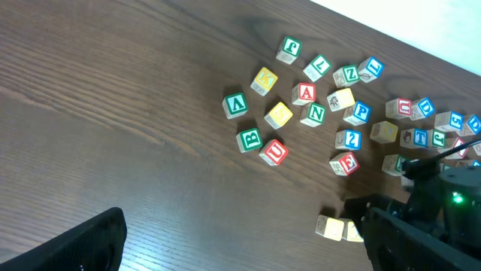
If the wrist camera were aimed at the red-bordered cube at column 274, row 151, which way should it pan to aim at the blue-lettered block at column 356, row 113, left or right?
Right
If you stood behind the lens, would the wooden block at column 266, row 78 be on your right compared to the blue-lettered block at column 356, row 113?
No
To drag a selection box from the center of the red-bordered cube at column 274, row 151 to the center of the wooden block at column 266, row 78 in top-origin pixel coordinates, would the y displacement be positive or negative?
Negative
